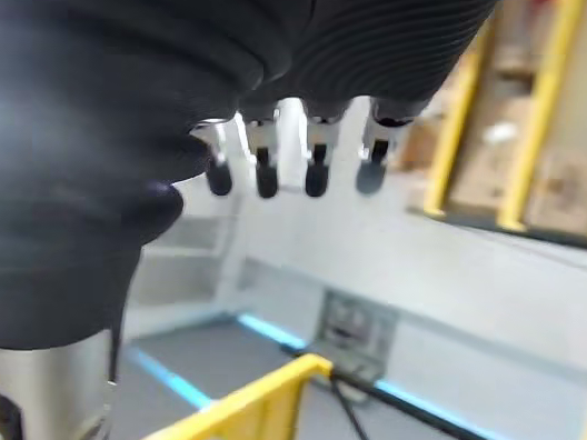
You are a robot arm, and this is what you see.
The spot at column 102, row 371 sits 8 cm from the camera.
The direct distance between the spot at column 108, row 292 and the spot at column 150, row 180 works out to 3 cm.
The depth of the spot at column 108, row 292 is 7 cm.
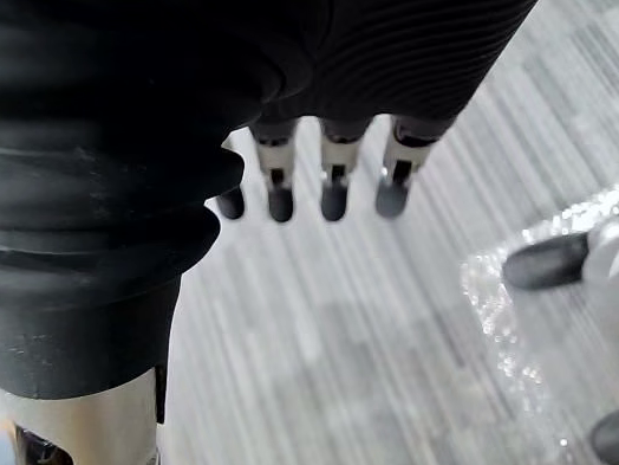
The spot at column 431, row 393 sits 54 cm from the camera.
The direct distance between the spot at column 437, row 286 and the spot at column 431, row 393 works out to 16 cm.
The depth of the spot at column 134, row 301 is 6 cm.
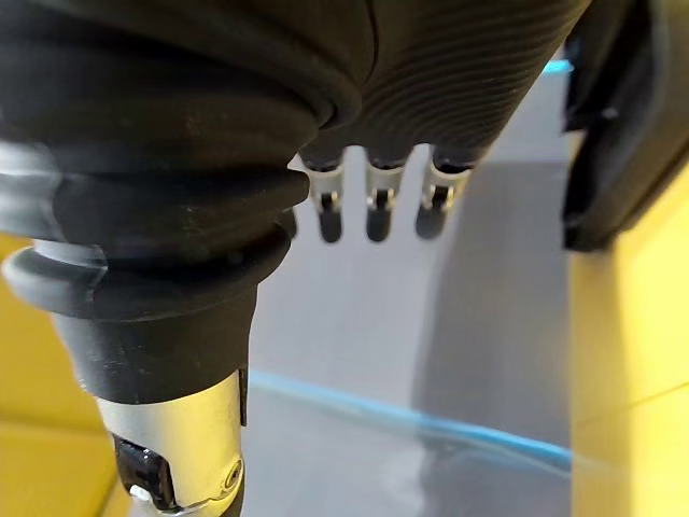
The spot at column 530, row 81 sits 7 cm from the camera.
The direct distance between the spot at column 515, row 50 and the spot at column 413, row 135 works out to 3 cm.
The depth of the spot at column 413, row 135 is 8 cm.
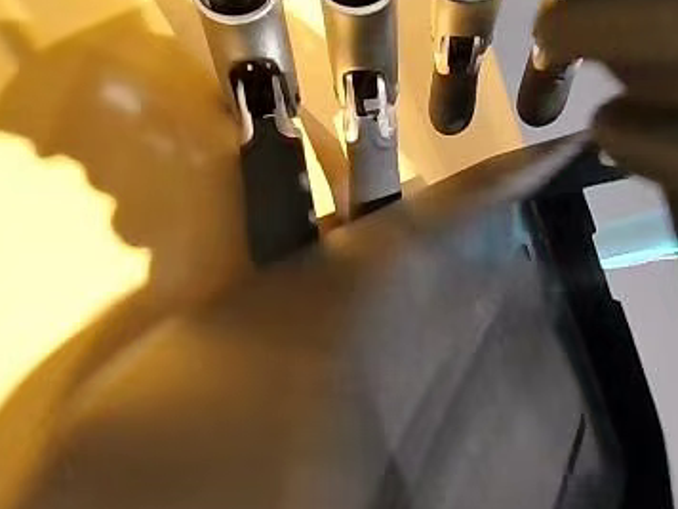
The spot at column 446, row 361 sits 13 cm from the camera.
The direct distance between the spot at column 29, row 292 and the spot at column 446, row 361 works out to 8 cm.
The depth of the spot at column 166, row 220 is 12 cm.
